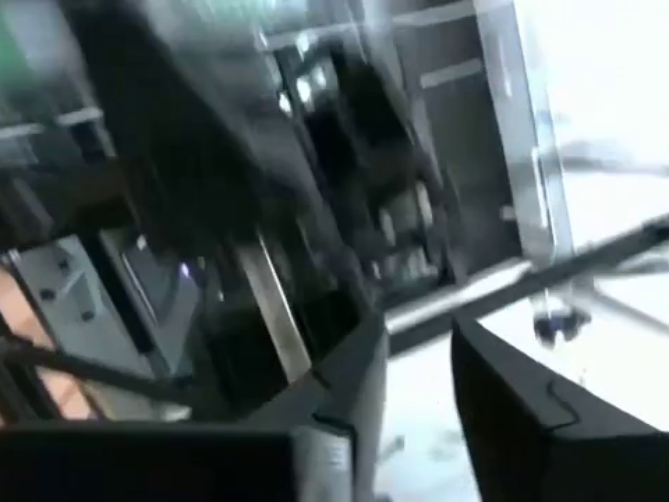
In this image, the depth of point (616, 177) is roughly 2.62 m.
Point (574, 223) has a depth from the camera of 3.10 m.
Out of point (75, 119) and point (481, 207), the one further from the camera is point (481, 207).
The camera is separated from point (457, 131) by 3.39 m.
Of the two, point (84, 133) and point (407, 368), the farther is point (407, 368).
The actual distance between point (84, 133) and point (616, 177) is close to 2.80 m.
